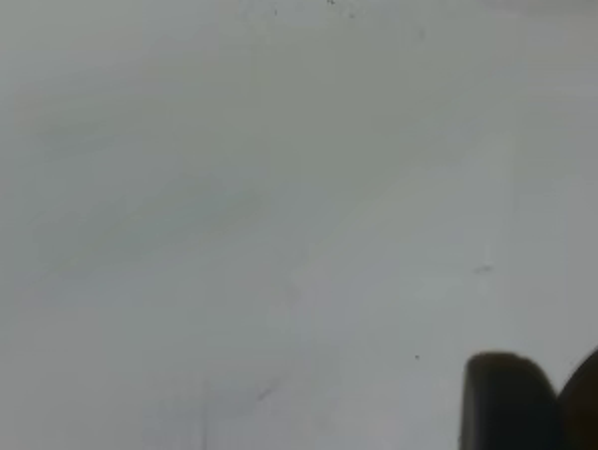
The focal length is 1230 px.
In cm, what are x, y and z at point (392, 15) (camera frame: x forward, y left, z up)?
(42.0, -3.2, 7.2)

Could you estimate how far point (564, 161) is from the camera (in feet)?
1.31

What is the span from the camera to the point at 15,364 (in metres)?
0.37

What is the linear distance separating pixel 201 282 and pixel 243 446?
0.05m

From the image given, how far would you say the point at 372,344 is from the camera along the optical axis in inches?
14.82

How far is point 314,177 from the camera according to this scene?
39.6cm

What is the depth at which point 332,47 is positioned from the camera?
1.359ft

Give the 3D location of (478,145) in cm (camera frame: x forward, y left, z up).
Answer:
(40.2, -5.9, 2.6)

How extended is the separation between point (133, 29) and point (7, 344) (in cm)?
11.5

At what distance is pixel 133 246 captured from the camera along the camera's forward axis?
386 millimetres

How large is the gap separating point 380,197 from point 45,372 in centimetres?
11.7

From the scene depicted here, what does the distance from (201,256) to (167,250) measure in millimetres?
11

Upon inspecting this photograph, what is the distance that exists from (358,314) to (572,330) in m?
0.07

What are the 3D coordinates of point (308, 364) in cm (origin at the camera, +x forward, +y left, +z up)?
(37.4, -0.3, -4.2)

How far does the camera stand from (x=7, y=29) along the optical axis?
0.41m

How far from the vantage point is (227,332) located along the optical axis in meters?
0.38

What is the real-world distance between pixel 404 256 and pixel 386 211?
16 millimetres

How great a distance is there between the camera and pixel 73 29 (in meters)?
0.41
